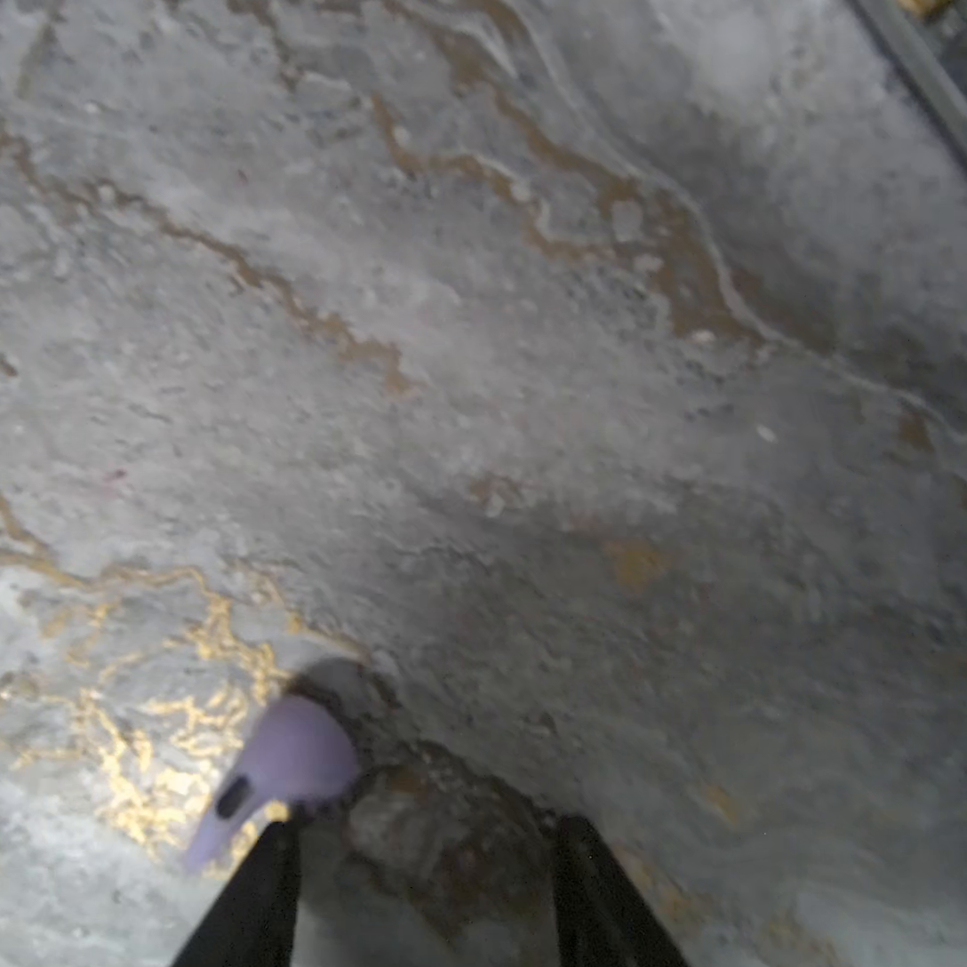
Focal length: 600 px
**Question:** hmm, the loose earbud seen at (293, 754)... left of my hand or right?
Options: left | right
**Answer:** left

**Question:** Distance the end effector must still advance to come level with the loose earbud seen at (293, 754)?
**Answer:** 0.8 cm

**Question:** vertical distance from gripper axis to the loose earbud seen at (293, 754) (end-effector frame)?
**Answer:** 1.2 cm up

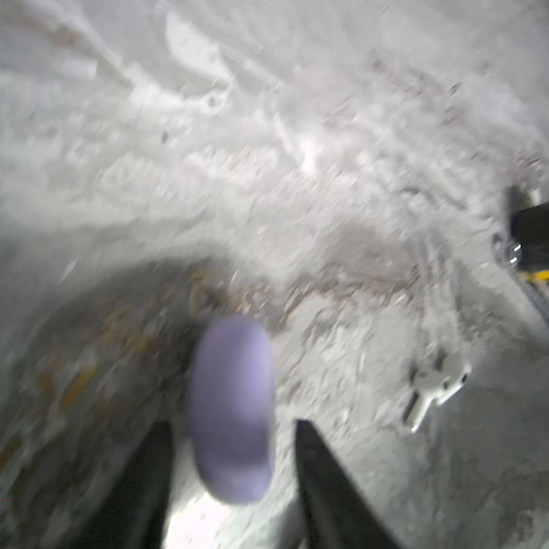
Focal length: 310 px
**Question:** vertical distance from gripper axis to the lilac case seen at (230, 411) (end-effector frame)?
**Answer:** 1.7 cm up

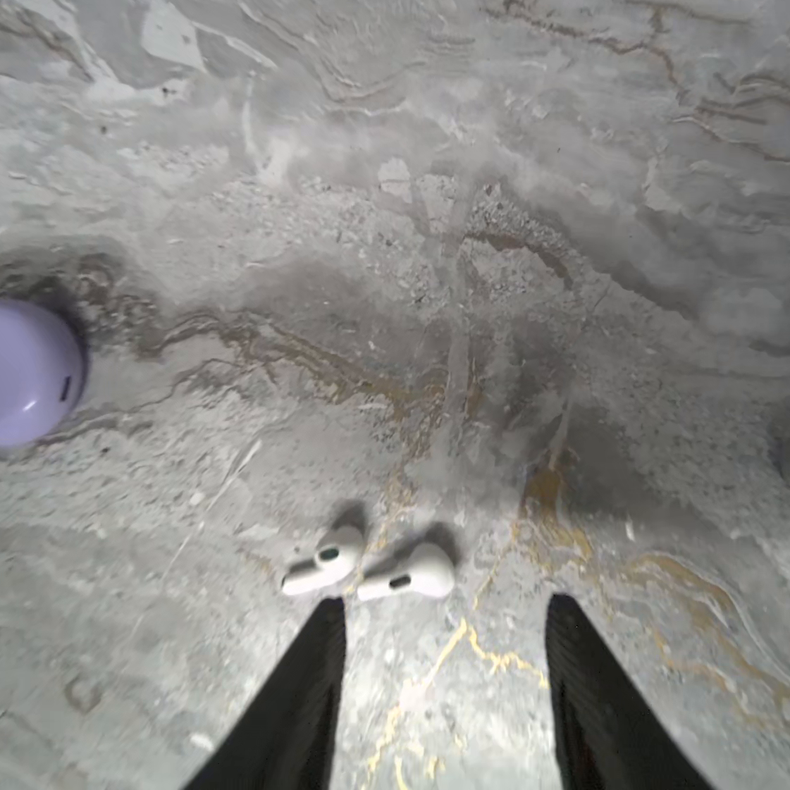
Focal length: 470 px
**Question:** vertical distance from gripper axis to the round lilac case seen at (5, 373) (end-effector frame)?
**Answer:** 0.9 cm up

